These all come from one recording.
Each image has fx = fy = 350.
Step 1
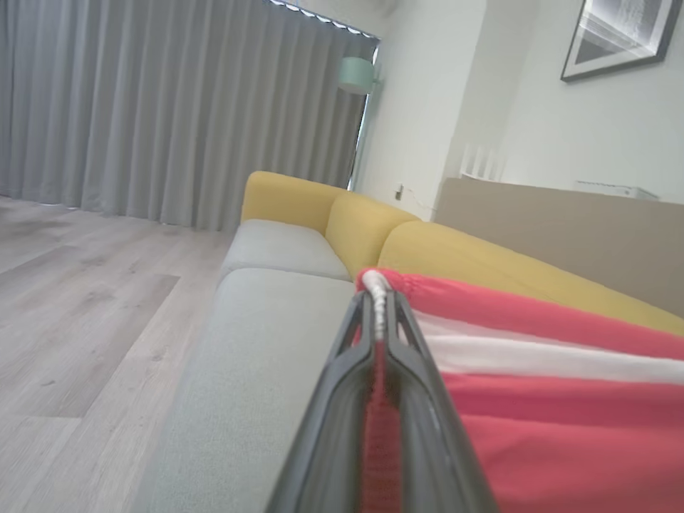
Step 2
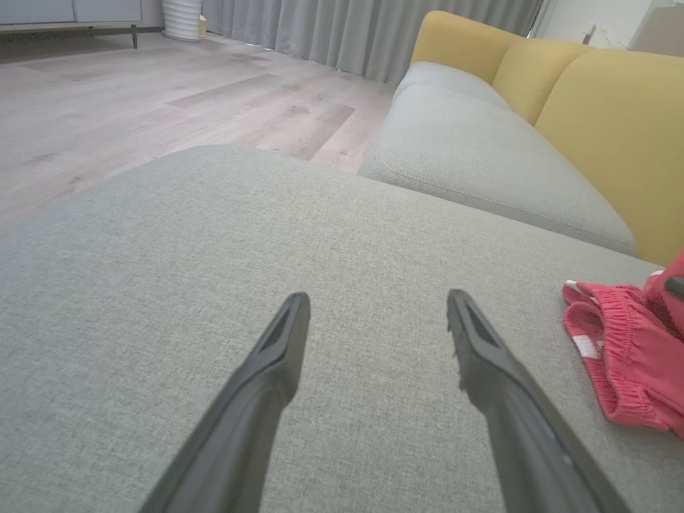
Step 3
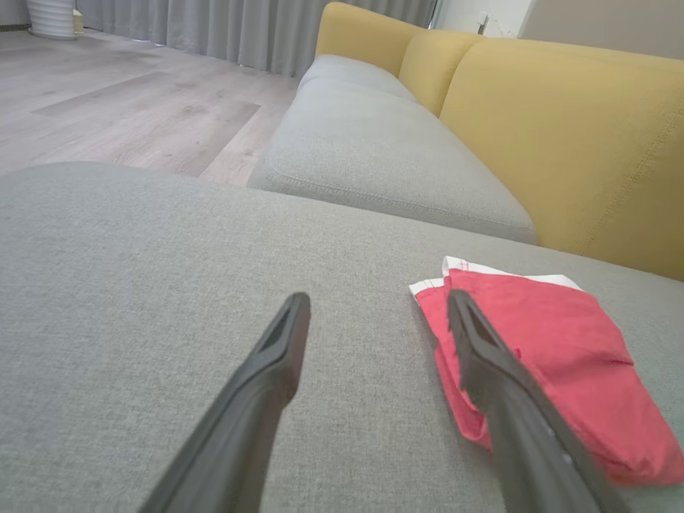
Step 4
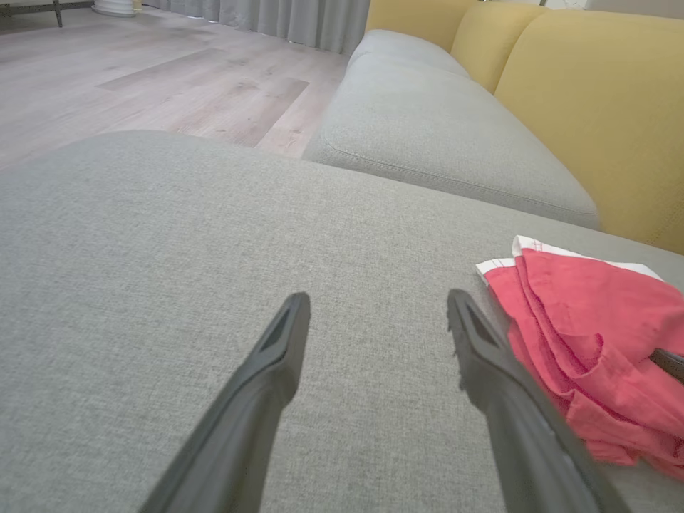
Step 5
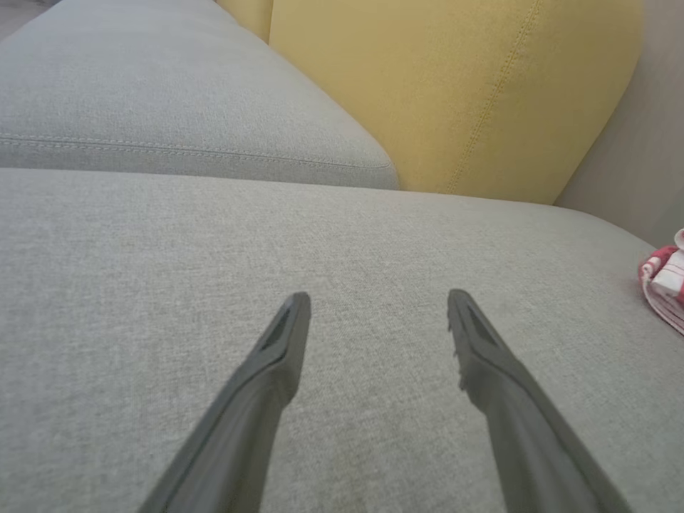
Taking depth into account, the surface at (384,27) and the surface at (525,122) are one foot apart.
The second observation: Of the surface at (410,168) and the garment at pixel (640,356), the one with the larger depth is the surface at (410,168).
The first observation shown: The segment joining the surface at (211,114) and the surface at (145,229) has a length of four feet.
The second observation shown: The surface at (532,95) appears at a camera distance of five feet.
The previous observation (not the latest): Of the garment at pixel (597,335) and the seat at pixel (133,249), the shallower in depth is the garment.
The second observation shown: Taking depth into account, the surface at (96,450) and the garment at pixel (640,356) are one foot apart.
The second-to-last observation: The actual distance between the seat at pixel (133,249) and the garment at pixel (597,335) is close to one foot.
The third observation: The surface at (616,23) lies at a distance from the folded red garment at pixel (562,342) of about four feet.
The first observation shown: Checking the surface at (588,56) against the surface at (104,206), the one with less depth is the surface at (588,56).
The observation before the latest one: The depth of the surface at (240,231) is one foot.
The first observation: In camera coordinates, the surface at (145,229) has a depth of ten feet.
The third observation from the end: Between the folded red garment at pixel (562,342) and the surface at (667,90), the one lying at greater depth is the surface at (667,90).
